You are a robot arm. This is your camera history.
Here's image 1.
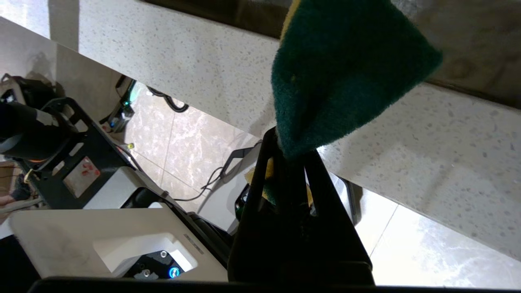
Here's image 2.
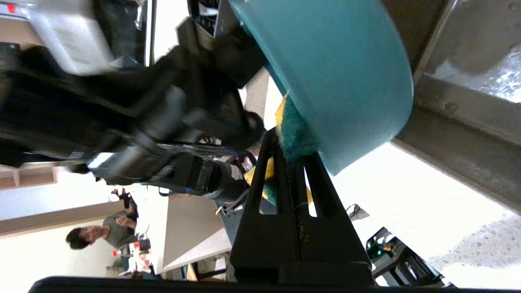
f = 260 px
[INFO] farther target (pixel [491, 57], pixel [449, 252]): Pixel [491, 57]
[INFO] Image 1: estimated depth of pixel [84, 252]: 21.7 cm
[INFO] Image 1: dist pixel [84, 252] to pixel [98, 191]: 25.0 cm
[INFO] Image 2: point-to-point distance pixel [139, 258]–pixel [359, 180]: 159.3 cm
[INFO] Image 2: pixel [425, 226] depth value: 28.0 cm
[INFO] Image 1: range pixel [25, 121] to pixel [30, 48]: 230.7 cm
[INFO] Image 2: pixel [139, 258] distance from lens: 154.7 cm
